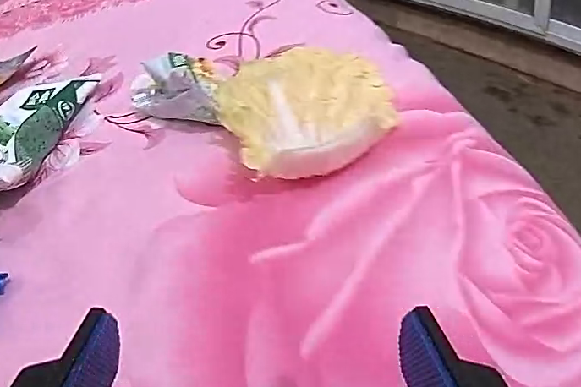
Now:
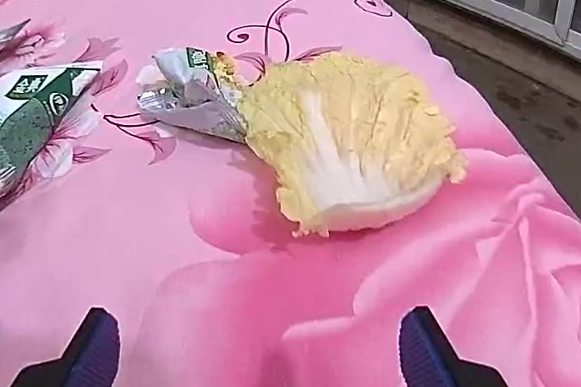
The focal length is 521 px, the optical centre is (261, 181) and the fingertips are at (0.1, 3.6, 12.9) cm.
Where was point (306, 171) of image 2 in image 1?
[267, 136]
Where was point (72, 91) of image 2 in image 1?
[77, 99]
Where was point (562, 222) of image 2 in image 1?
[492, 159]
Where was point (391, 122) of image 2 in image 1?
[342, 96]
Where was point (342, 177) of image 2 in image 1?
[299, 140]
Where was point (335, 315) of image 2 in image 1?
[292, 242]
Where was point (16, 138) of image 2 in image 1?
[31, 139]
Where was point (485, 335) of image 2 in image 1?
[418, 250]
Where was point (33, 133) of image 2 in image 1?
[46, 134]
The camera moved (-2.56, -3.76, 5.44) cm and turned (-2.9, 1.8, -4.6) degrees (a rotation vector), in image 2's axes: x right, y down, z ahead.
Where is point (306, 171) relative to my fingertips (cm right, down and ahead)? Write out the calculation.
In image 1: (267, 136)
Lens distortion: small
Corrected for the turn = (267, 136) rotated by (2.9, -1.8, 4.6) degrees = (255, 109)
Shift in y = 109 - 171 = -62 px
Pixels from centre = 109 - 181 = -72 px
Depth = (focal length · move down - pixels from centre · move ahead) / shift = (521 · (-3.76) - (-72) · 5.44) / (-62) = (-1958.96 - (-391.68)) / (-62) = -1567.28 / (-62) = 25.3 cm
Right of the camera = (x - centre x) · depth / focal length = (306 - 261) · 25.3 / 521 = 2.2 cm
Down from the camera = (y - centre y) · depth / focal length = (171 - 181) · 25.3 / 521 = -0.5 cm
Offset = (right, down, depth) - fingertips = (2.2, -0.5, 25.3) - (0.1, 3.6, 12.9) = (2.1, -4.1, 12.4) cm
Between the fingers? no
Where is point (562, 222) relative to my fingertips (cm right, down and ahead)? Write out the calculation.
In image 1: (492, 159)
Lens distortion: too large to triangulate
Depth by eye ≈ 23.5 cm
Right of the camera ≈ 15.5 cm
Down from the camera ≈ 2.1 cm
Offset = (right, down, depth) - fingertips = (15.5, 2.1, 23.5) - (0.1, 3.6, 12.9) = (15.4, -1.5, 10.6) cm
Between the fingers? no
